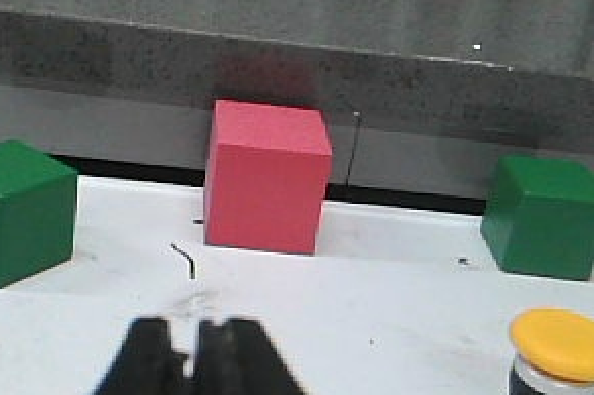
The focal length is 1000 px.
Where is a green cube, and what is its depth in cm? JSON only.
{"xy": [9, 198], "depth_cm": 44.8}
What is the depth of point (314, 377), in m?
0.432
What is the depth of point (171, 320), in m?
0.459
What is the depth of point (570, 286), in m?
0.534
